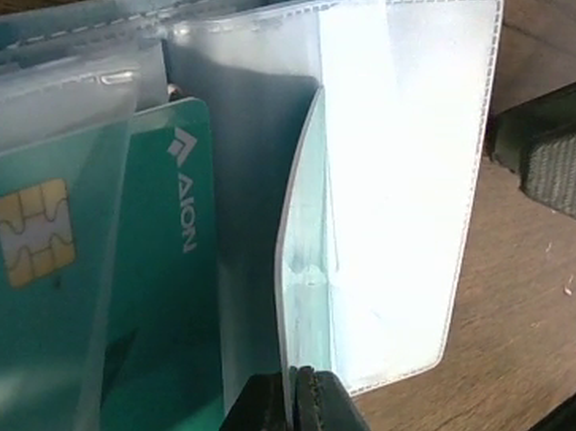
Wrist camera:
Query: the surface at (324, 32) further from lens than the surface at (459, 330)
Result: Nope
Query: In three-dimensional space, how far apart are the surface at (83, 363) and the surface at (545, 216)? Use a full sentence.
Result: The 3D distance between the surface at (83, 363) and the surface at (545, 216) comes to 0.200 metres.
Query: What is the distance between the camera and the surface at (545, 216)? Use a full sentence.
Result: The surface at (545, 216) sits 0.236 metres from the camera.
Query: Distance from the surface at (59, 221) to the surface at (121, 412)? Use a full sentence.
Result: A string stretched from the surface at (121, 412) to the surface at (59, 221) would measure 0.031 metres.
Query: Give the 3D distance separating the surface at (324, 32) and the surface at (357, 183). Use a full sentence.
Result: The estimated distance from the surface at (357, 183) to the surface at (324, 32) is 0.031 metres.
